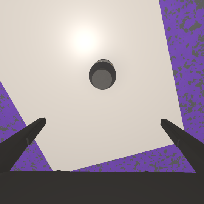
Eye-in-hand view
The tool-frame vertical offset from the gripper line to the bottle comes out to 2.7 centimeters up.
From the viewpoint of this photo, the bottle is 21.9 centimeters away.
